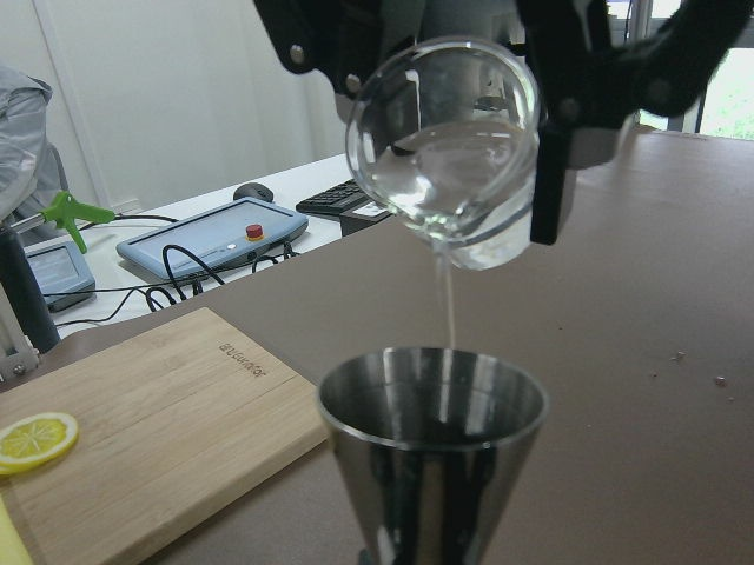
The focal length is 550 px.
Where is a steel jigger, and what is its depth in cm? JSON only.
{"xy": [432, 429], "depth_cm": 13.4}
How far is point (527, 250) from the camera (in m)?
0.675
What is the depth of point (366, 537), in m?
0.116
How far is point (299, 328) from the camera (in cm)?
55.4
